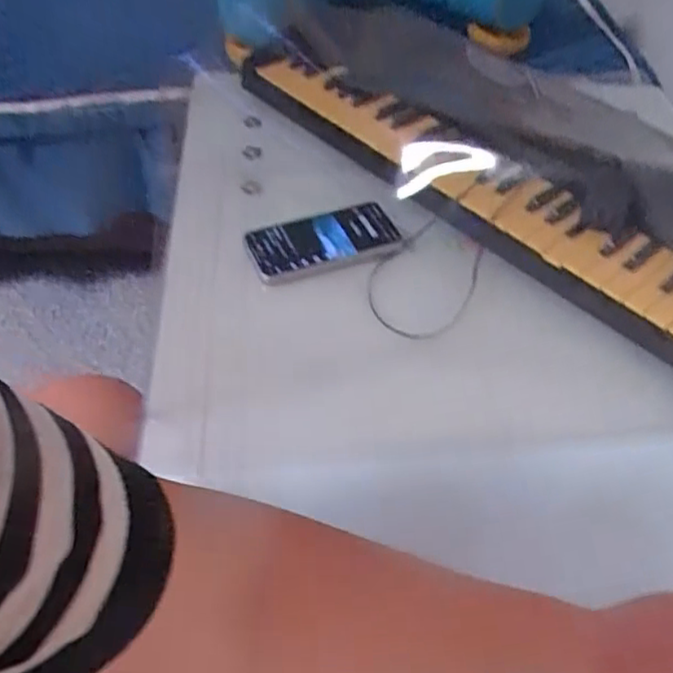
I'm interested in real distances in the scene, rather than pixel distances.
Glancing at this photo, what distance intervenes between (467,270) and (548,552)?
282mm

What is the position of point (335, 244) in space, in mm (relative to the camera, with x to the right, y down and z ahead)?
(-1, -98, 689)

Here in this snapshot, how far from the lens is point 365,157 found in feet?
2.560

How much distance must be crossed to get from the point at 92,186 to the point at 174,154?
226 mm

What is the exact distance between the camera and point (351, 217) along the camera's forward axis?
737 mm

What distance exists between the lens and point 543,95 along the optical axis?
0.847 m

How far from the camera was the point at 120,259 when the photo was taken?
116.9 centimetres

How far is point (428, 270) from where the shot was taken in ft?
2.213

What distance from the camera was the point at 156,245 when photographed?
113.2cm

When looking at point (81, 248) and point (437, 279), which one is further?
point (81, 248)

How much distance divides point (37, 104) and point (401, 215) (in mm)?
546

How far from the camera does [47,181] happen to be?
103.5 centimetres

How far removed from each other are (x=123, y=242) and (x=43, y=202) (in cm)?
14.1

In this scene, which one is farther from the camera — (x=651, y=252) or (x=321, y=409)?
(x=651, y=252)

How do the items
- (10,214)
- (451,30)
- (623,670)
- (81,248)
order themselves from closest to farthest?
(623,670) < (451,30) < (10,214) < (81,248)

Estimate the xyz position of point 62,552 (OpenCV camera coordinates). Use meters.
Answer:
(-0.097, 0.076, 0.229)

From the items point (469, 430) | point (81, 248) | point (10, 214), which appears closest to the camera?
point (469, 430)

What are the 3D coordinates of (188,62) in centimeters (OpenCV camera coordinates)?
(-21.2, -39.3, 93.1)

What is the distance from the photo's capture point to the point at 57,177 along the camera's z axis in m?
1.036

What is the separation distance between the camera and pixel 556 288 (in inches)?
25.71

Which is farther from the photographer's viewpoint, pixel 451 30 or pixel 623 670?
pixel 451 30

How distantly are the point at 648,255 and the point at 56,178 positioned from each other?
0.871 meters

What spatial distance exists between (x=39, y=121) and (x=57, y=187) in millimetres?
152
